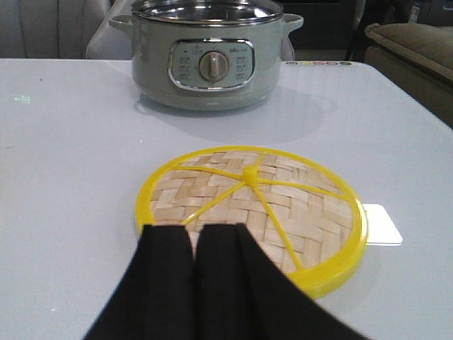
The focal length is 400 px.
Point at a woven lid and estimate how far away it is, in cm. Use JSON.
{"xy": [302, 212], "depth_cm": 35.6}
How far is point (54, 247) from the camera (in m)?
0.360
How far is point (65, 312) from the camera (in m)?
0.300
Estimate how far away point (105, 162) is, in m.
0.492
